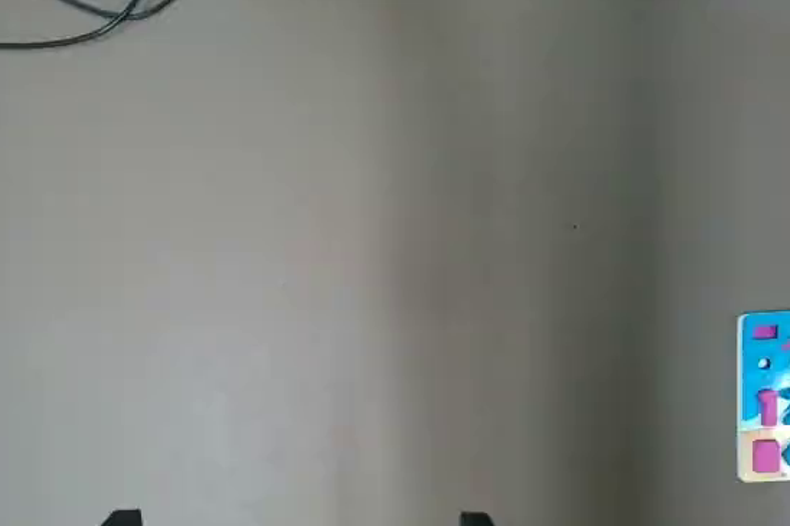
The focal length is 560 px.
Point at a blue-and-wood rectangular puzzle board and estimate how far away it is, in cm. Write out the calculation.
Position in the image: (766, 332)
Edges: (764, 311), (764, 480)
Apparent size = 480 - 311 = 169 px
Physical size ≈ 17.7 cm
Distance = focal length · physical size / apparent size = 560 · 17.7 / 169 = 58.7 cm
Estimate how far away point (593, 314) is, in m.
0.570
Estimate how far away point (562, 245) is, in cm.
56.5
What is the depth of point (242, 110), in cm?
55.8
